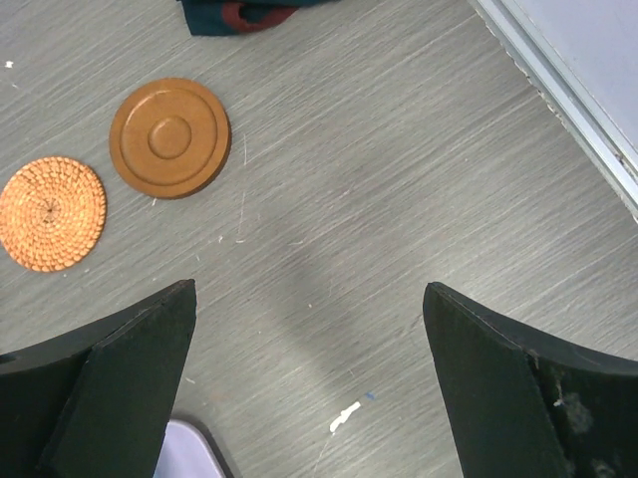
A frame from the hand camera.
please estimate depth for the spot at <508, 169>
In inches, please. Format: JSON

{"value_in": 12.6}

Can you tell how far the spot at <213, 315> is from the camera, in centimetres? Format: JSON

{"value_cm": 33.1}

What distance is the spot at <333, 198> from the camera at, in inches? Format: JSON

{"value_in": 13.1}

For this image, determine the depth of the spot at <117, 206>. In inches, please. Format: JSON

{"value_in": 13.9}

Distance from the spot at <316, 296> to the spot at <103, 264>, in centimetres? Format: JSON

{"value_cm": 19.3}

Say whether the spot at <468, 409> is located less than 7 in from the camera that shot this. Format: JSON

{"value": true}

